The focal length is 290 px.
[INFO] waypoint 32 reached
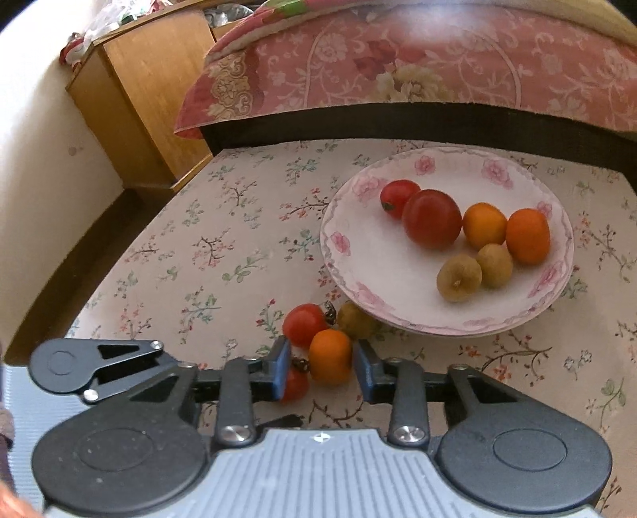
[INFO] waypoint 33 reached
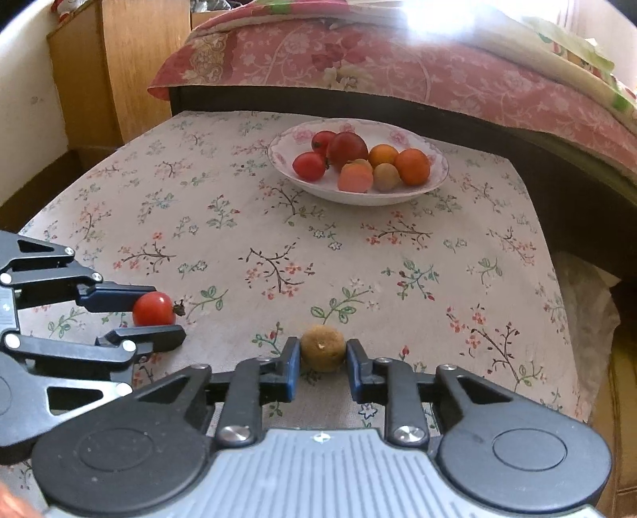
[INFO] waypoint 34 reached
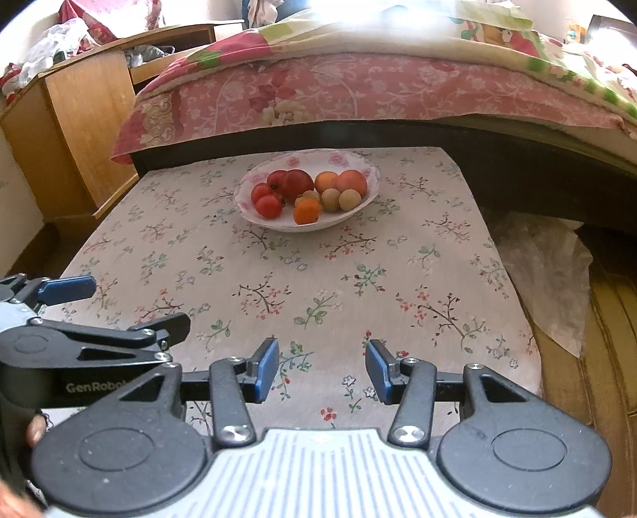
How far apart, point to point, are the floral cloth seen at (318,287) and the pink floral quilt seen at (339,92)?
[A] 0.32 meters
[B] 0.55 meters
A
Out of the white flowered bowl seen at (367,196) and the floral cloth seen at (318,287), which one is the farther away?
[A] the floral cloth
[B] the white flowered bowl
B
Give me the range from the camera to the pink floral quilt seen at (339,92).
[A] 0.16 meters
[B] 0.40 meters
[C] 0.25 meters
B
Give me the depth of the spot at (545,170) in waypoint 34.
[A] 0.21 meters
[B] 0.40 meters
B
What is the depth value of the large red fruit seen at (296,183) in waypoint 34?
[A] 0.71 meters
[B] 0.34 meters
B
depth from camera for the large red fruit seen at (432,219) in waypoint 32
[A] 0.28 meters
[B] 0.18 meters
B
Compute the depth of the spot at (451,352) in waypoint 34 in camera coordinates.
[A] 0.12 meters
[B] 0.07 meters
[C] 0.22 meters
C
